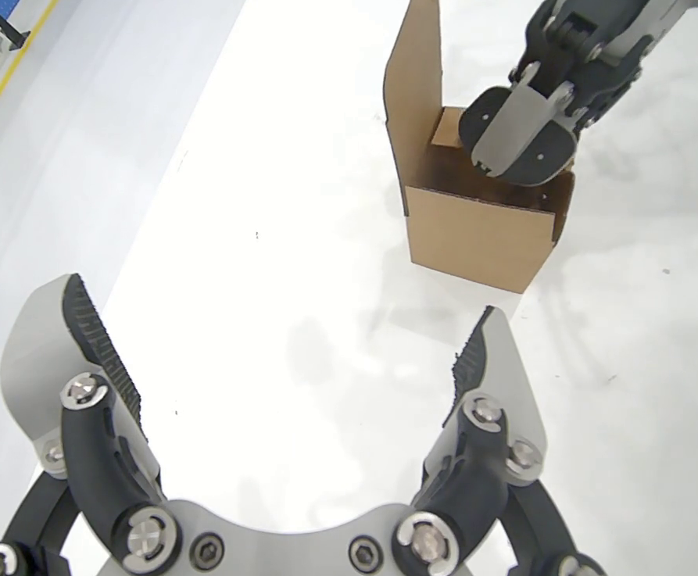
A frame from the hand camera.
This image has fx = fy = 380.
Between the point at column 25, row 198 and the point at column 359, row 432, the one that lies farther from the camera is the point at column 25, row 198.
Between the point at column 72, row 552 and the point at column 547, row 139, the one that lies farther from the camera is the point at column 72, row 552.
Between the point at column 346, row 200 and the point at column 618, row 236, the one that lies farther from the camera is the point at column 346, row 200.
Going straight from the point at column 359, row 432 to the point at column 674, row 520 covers 0.191 metres.
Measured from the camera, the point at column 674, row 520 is 0.229 metres away.
